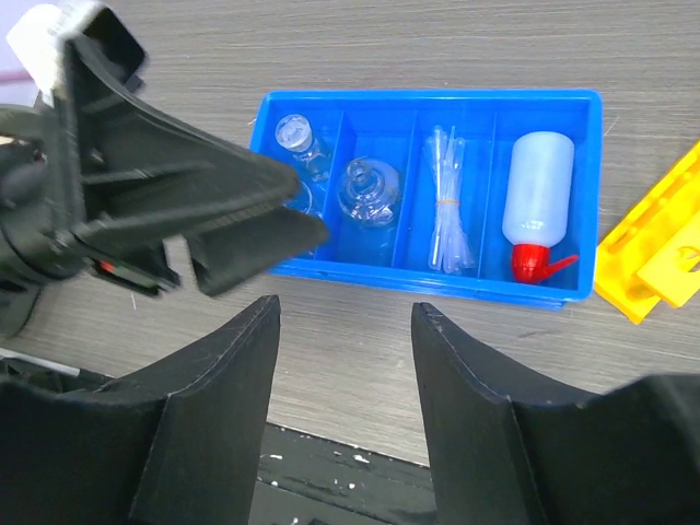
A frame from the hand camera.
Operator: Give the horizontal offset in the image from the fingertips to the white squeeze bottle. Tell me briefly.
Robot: Close to 6.9 in to the right.
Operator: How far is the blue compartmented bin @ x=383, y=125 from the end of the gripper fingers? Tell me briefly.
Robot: 15.1 in from the fingertips.
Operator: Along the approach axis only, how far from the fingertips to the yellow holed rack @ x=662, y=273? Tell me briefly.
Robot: About 5.0 in, forward only.
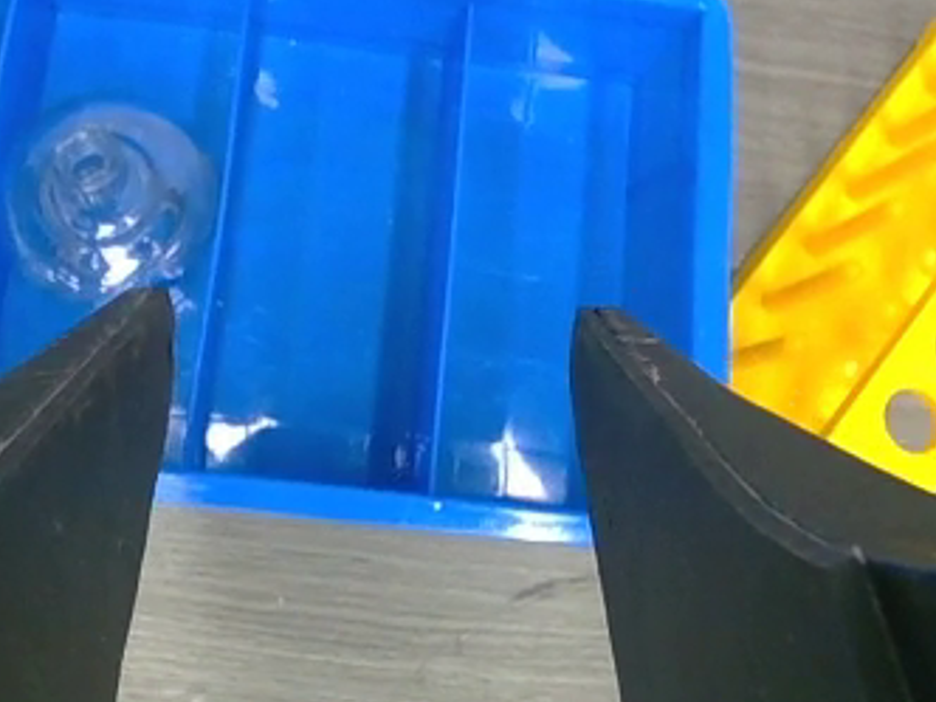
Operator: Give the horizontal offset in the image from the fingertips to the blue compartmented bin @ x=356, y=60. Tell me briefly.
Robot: Close to 0.5 in to the left.
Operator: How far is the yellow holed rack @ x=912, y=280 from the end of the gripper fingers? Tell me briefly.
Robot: 12.2 in from the fingertips.
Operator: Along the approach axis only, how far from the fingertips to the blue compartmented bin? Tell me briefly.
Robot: About 10.2 in, forward only.
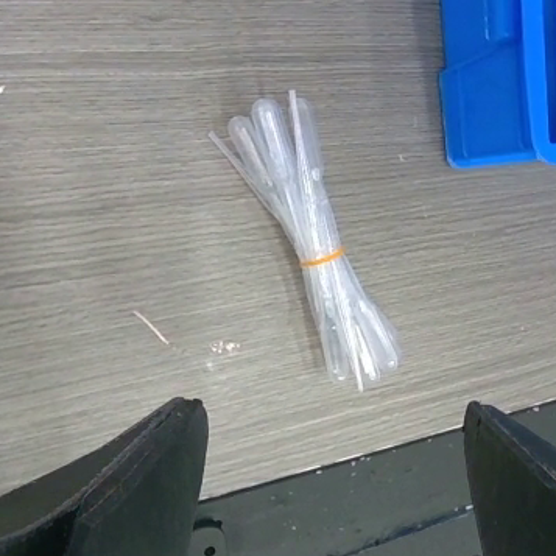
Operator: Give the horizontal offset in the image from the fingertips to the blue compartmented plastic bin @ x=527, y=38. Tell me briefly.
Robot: Close to 3.4 in to the right.
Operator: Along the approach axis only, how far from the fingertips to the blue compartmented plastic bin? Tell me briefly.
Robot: About 7.9 in, forward only.
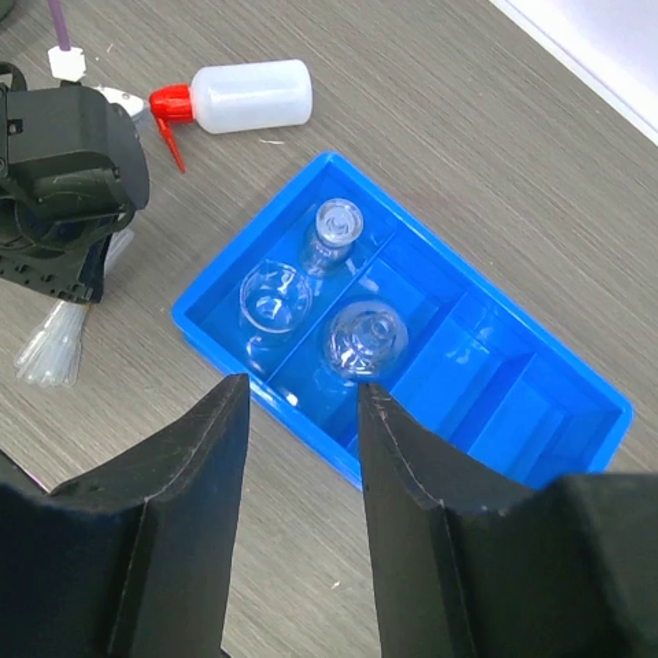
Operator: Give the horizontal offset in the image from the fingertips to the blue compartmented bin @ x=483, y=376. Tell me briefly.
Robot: Close to 6.6 in to the right.
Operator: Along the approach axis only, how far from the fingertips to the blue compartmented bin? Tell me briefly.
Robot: About 8.4 in, forward only.
